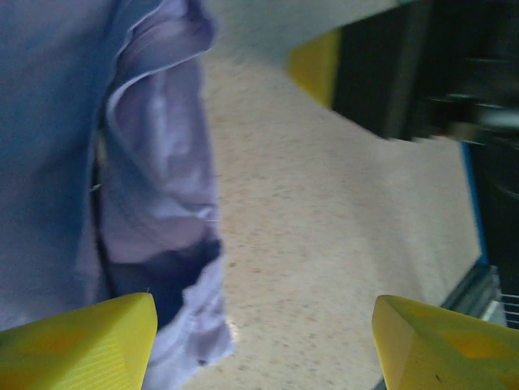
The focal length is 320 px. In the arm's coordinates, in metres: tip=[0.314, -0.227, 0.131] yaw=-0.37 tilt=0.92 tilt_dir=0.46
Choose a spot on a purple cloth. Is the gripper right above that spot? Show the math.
Purple cloth: at (112, 64)
Where the gripper would land: (150, 282)
Offset right in the picture ≈ -0.026 m
Offset up in the picture ≈ 0.108 m
Picture right, in the arm's axes = (cos(yaw), sin(yaw)) = (cos(-0.37), sin(-0.37)) = (0.932, -0.362)
Picture up, in the arm's axes = (-sin(yaw), cos(yaw)) = (0.362, 0.932)
Move = offset right · picture right + offset up · picture up = -0.026 · (0.932, -0.362) + 0.108 · (0.362, 0.932) = (0.015, 0.110) m
New position = tip + move = (0.314, -0.227) + (0.015, 0.110) = (0.329, -0.117) m
Distance to move = √(0.015² + 0.110²) = 0.111 m
Lined up (within 0.02 m)? 0.111 ≥ 0.02, so no
